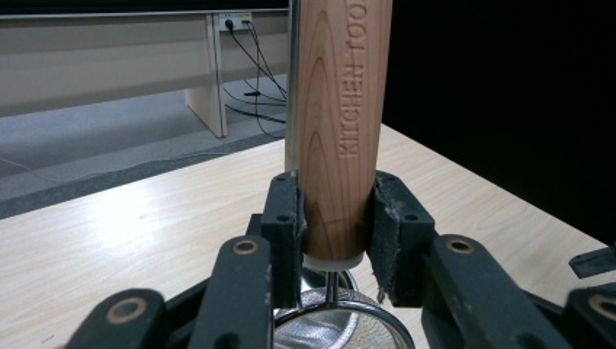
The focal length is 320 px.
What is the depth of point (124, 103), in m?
2.15
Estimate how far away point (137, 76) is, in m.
1.45
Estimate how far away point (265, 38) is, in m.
1.70
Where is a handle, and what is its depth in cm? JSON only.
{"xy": [342, 131], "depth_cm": 8.7}
